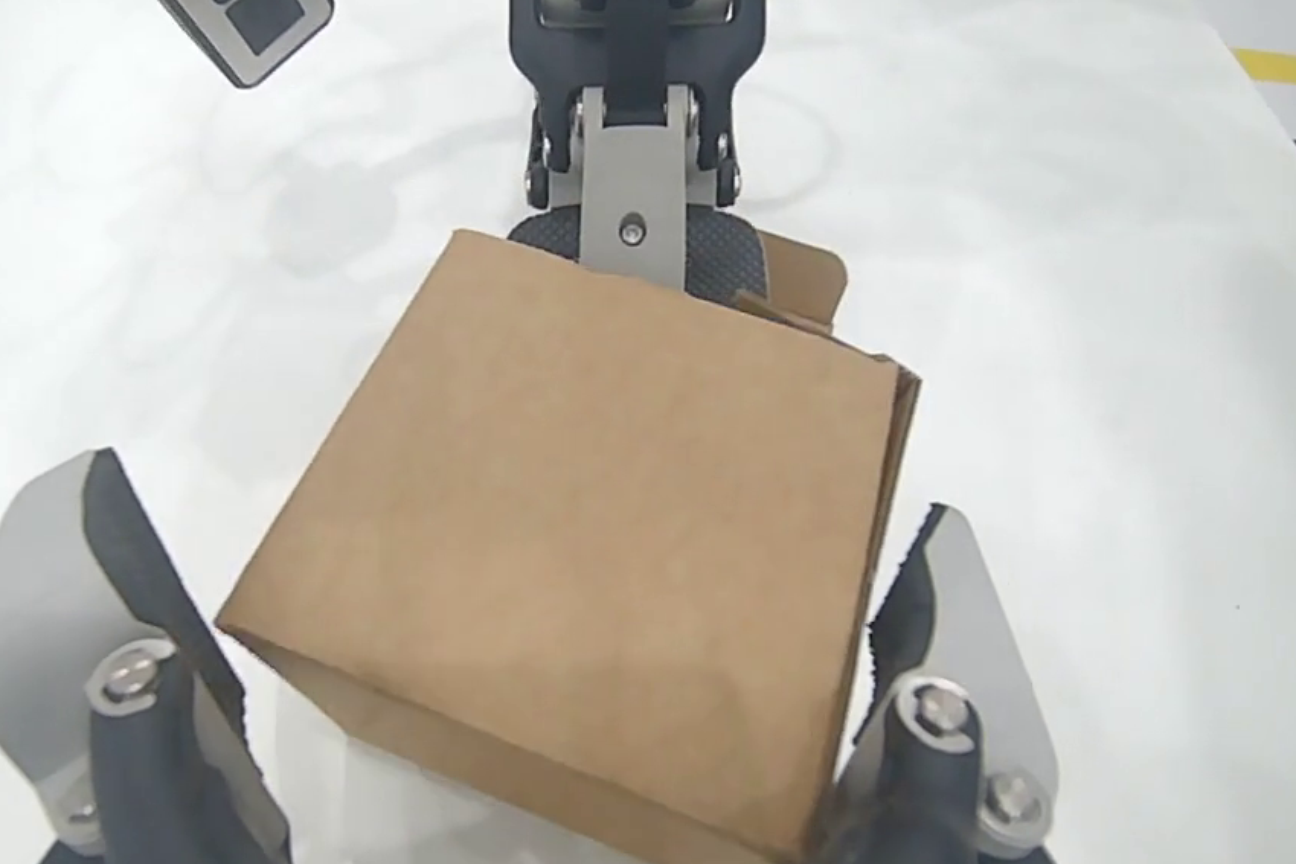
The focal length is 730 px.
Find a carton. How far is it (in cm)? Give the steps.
Location: (581, 561)
Edge pixels: (352, 396), (866, 613)
Size in the image = sqrt((866 - 352)^2 + (613 - 396)^2) = 558 px
Actual size ≈ 8.3 cm
Distance = focal length * actual size / size in the image = 730 * 8.3 / 558 = 10.9 cm
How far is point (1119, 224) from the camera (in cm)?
25.7
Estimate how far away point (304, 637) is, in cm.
9.7
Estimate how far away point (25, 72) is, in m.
0.28
